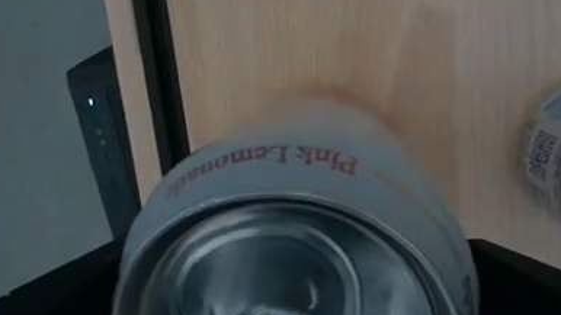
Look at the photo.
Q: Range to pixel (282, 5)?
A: 6.7 inches.
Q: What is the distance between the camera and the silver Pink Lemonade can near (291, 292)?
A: 3.0 inches.
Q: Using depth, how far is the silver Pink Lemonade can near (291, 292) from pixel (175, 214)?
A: 0.9 inches.
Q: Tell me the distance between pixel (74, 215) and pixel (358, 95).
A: 44.5 inches.
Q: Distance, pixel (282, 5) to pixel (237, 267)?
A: 4.6 inches.
